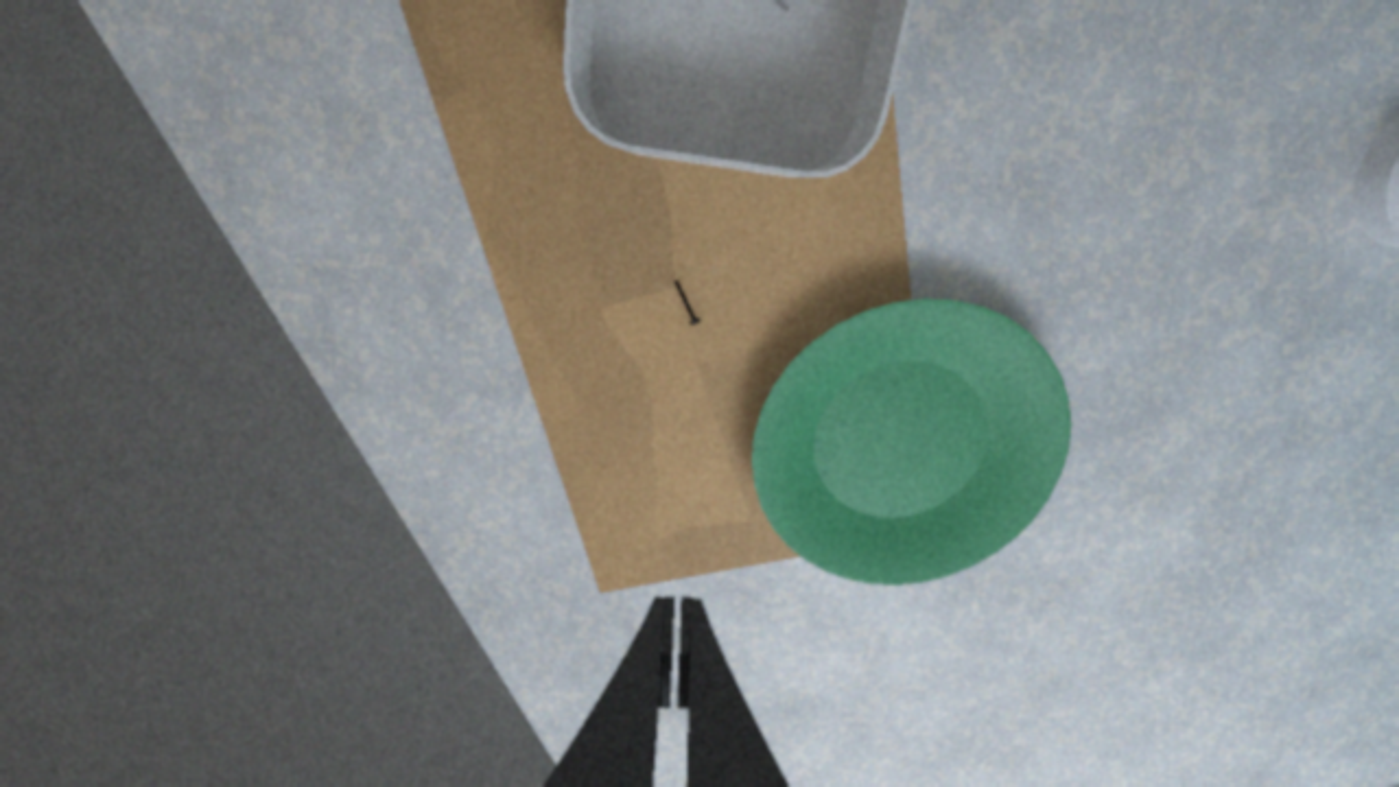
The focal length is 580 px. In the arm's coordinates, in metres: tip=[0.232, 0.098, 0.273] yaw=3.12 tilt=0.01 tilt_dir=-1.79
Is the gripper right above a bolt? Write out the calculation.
Bolt: pixel (687, 304)
Going straight down, the gripper lands at: (690, 324)
Gap right in the picture ≈ -0.002 m
Gap up in the picture ≈ 0.012 m
Picture right, in the arm's axes = (cos(yaw), sin(yaw)) = (cos(3.12), sin(3.12)) = (-1.000, 0.022)
Picture up, in the arm's axes = (-sin(yaw), cos(yaw)) = (-0.022, -1.000)
Move = gap right × picture right + gap up × picture up = -0.002 × (-1.000, 0.022) + 0.012 × (-0.022, -1.000) = (0.002, -0.012) m
Goal = tip + move = (0.232, 0.098) + (0.002, -0.012) = (0.234, 0.086) m
Distance to move = √(0.002² + (-0.012)²) = 0.012 m
Lined up (within 0.02 m)? 0.012 < 0.02, so yes
